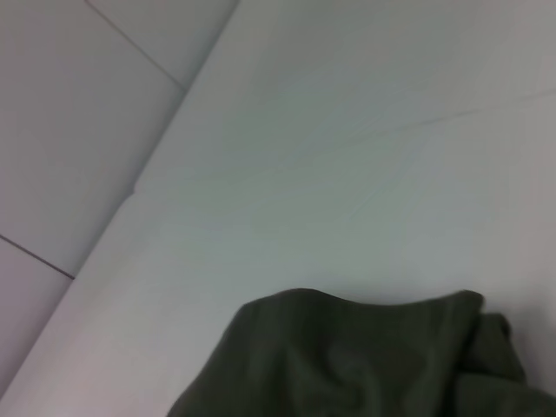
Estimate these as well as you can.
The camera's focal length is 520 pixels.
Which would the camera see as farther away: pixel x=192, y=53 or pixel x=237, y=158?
pixel x=192, y=53
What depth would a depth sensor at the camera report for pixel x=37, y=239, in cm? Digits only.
82.6
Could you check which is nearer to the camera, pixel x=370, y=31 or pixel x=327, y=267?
pixel x=327, y=267
